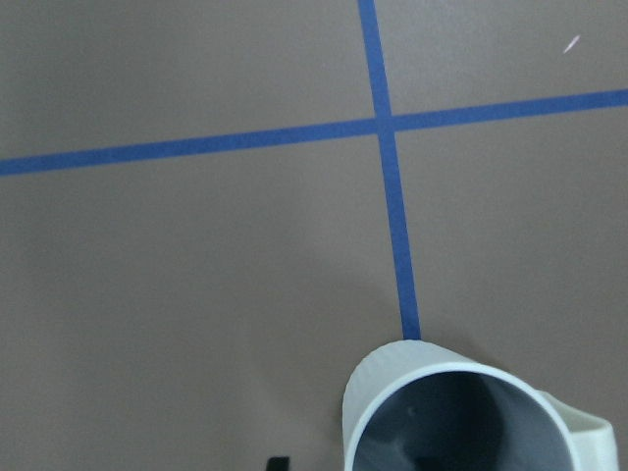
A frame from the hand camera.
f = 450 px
distance from camera to the spot at (367, 162)?
=> about 10.5 inches
Is the spot at (581, 364) out past 4 inches from the camera?
=> yep
what depth is the spot at (553, 238) at
=> about 10.3 inches
